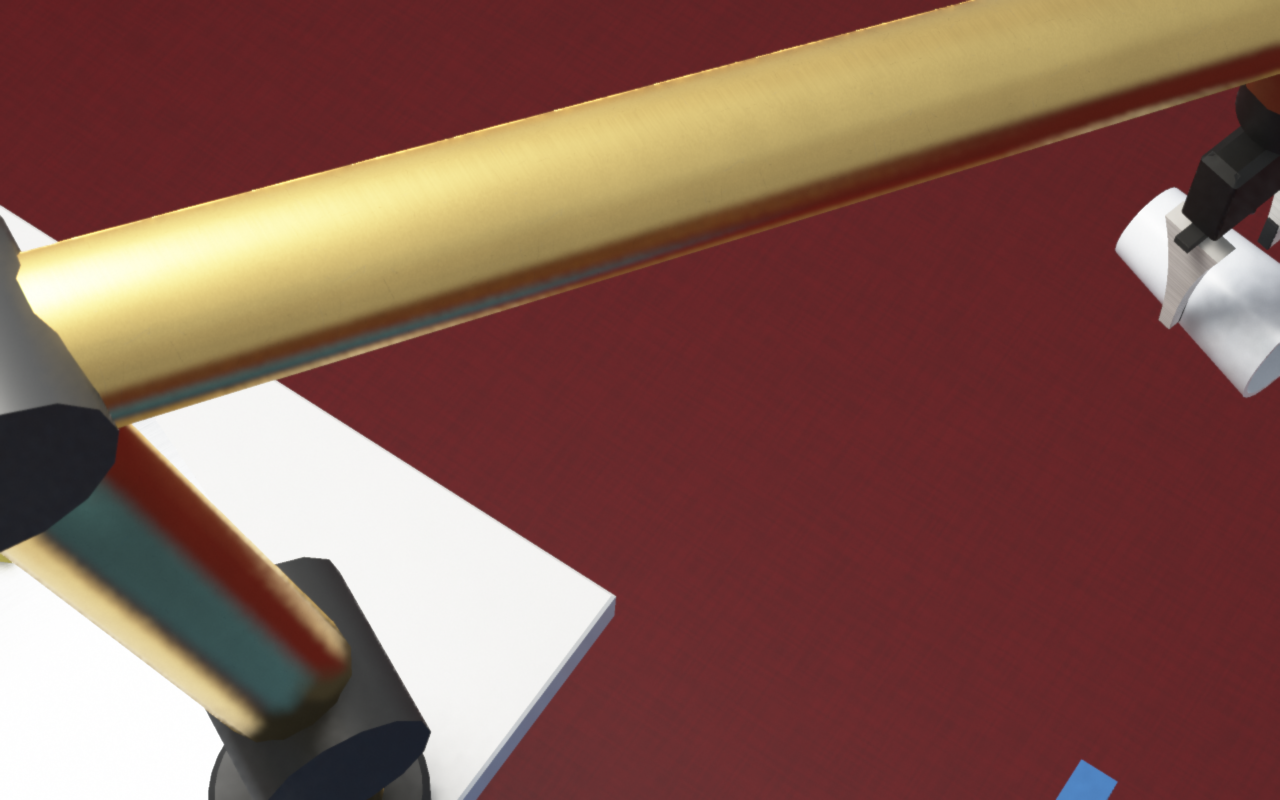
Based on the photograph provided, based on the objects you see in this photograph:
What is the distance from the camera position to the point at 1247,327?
1.427 meters

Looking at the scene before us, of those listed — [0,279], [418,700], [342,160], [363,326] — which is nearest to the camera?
[0,279]

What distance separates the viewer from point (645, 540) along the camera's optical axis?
7.864 ft

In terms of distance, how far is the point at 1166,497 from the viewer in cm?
244.0

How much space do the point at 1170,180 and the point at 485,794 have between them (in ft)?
2.941

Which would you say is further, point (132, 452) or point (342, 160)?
point (342, 160)

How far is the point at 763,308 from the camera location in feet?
8.254

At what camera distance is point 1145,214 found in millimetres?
1461

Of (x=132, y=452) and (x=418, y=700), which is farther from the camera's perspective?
(x=418, y=700)

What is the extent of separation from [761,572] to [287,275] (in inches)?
58.86

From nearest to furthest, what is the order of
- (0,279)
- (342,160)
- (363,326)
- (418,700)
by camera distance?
(0,279) → (363,326) → (418,700) → (342,160)

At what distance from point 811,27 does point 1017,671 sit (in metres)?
0.698

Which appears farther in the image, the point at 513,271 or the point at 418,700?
the point at 418,700

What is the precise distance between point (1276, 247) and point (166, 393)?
1.833 meters

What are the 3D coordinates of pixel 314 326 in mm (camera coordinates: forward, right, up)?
(931, -111, 25)

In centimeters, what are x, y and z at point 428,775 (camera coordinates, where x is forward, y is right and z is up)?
(138.6, -10.8, -19.1)

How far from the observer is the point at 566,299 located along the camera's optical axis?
251.1 centimetres

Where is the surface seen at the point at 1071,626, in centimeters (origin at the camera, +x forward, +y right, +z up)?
(237.5, 37.6, -19.8)

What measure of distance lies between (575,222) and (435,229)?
5.7 cm

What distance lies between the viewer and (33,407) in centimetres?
84.6

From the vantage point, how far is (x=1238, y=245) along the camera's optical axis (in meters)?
1.448

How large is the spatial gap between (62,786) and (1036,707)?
113.0 centimetres

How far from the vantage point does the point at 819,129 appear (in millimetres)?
1035
